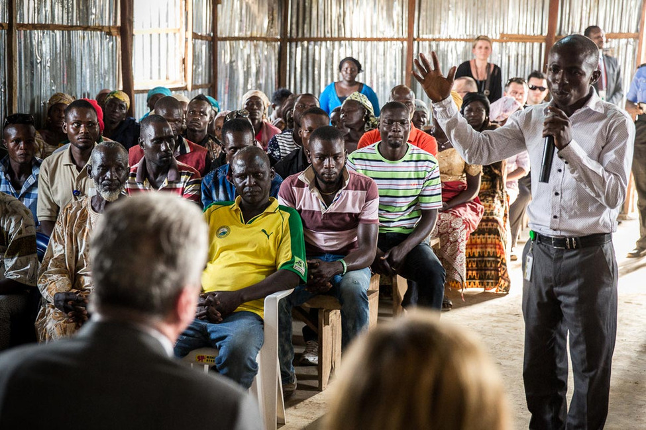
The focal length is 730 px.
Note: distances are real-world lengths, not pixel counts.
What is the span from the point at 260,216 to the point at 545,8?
7679 millimetres

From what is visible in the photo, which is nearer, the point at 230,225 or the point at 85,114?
the point at 230,225

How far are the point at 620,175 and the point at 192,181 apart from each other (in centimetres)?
237

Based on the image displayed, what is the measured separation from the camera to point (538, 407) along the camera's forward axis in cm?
302

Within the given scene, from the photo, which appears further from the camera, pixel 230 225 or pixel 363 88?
pixel 363 88

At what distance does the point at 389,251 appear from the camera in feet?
14.2

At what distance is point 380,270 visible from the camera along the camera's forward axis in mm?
4355

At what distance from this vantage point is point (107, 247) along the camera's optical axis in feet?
3.91

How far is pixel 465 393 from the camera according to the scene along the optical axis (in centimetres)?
108

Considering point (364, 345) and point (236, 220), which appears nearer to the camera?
point (364, 345)

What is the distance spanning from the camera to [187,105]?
20.8ft

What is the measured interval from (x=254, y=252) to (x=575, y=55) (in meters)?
1.66

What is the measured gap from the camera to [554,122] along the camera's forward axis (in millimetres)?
2574

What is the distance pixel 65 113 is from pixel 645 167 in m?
5.28

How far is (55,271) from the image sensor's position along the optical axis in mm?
3434

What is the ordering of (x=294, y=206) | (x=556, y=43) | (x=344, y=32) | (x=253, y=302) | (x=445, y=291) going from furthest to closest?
(x=344, y=32) → (x=445, y=291) → (x=294, y=206) → (x=253, y=302) → (x=556, y=43)

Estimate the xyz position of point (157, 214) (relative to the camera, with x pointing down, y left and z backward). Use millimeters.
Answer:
(-2, 272, -1197)

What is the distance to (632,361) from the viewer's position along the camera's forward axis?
4.31 m

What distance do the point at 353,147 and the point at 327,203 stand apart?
1.75m

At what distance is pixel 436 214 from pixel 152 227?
341cm

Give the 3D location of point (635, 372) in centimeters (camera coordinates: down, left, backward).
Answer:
(90, -177, -413)

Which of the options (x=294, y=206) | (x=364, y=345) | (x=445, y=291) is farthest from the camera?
(x=445, y=291)

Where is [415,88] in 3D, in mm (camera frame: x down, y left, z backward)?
(-1843, -1347, -10578)
